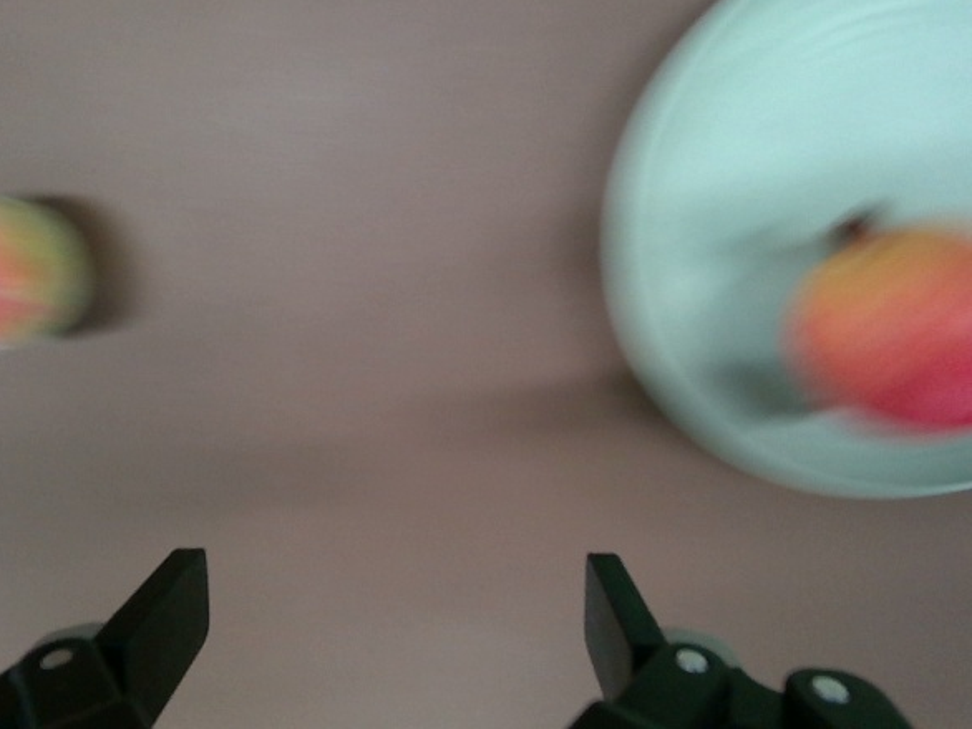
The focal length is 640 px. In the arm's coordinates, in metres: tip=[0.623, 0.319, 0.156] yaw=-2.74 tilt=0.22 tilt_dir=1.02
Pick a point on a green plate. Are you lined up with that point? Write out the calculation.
Green plate: pixel (811, 106)
Where the gripper would land: (477, 378)
Gap right in the image ≈ 0.137 m
Gap up in the image ≈ 0.122 m
Image right, in the arm's axes = (cos(yaw), sin(yaw)) = (cos(-2.74), sin(-2.74)) = (-0.920, -0.391)
Image up, in the arm's axes = (-sin(yaw), cos(yaw)) = (0.391, -0.920)
Move = gap right × image right + gap up × image up = 0.137 × (-0.920, -0.391) + 0.122 × (0.391, -0.920) = (-0.078, -0.166) m
Target = tip + move = (0.623, 0.319) + (-0.078, -0.166) = (0.545, 0.153) m
Length of the move = √((-0.078)² + (-0.166)²) = 0.183 m
Lined up (within 0.02 m)? 0.183 ≥ 0.02, so no
